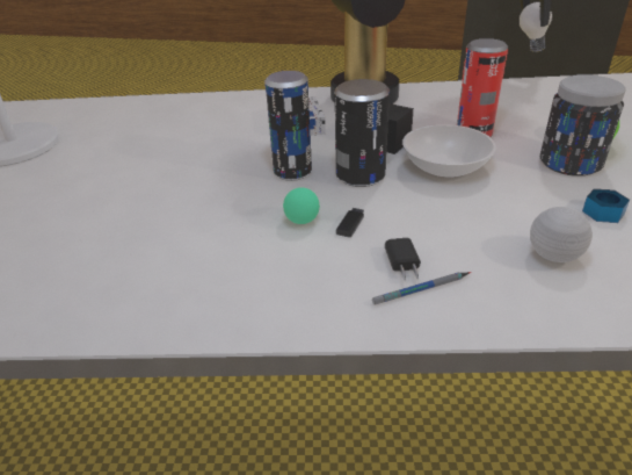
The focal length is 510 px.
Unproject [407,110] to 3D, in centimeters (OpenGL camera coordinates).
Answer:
(13.0, 18.0, -73.2)

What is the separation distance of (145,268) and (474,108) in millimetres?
493

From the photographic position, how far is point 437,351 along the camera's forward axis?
0.45 m

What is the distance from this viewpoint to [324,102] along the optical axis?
0.90 m

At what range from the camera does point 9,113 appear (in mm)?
928

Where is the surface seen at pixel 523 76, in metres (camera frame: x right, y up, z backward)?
(0.705, 0.549, -1.765)

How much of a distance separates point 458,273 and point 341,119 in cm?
23.5

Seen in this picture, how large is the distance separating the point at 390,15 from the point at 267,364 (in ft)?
1.93

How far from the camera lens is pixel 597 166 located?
0.66 metres

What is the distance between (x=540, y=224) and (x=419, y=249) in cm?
12.1

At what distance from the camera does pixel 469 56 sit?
2.291ft

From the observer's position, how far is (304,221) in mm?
586

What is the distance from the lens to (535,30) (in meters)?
0.92

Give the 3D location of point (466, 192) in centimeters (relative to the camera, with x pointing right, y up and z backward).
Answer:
(18.8, 5.7, -64.8)

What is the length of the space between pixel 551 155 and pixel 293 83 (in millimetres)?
343

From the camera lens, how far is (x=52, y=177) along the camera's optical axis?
0.72 metres

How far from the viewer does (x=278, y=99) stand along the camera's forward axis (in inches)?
24.28

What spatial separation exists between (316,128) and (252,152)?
109 millimetres
